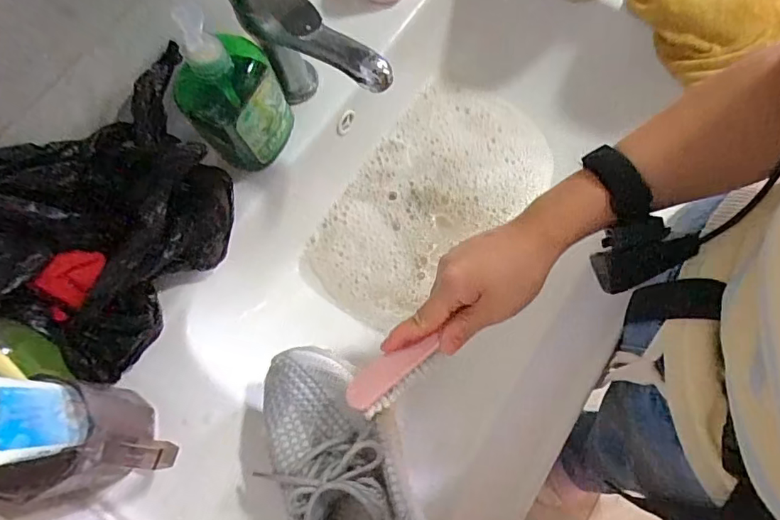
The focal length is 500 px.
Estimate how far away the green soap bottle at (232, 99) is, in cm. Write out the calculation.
Opposite edges: (171, 13), (280, 154)
Real size ≈ 15.2 cm
Size in pixels = √((280 - 171)² + (154 - 13)²) = 178 px
Distance from the camera = focal length × real size / size in pixels = 500 × 15.2 / 178 = 42.7 cm
